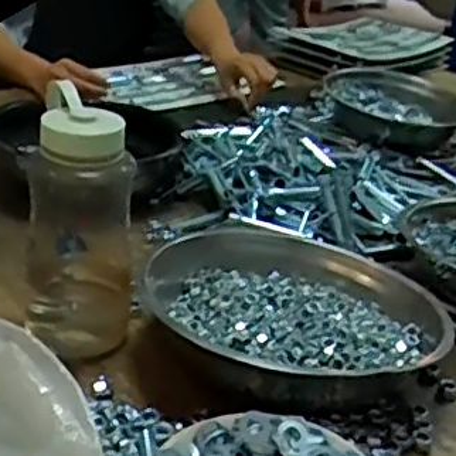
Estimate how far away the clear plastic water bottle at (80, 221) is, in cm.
66.8
